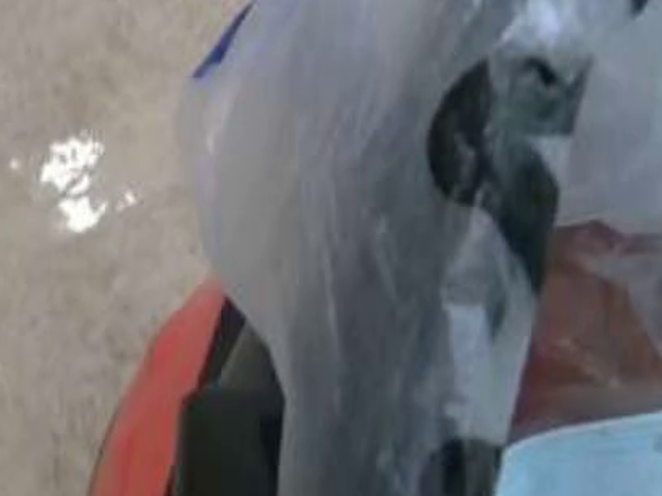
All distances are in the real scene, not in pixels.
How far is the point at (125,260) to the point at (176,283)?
Around 3.3 centimeters, point to point.
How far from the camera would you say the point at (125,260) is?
Roughly 45.8 centimeters from the viewpoint.
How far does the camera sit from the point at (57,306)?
I'd say 43.1 centimeters.
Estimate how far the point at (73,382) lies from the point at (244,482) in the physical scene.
approx 34.2 centimeters
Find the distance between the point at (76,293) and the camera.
About 43.9 centimeters.
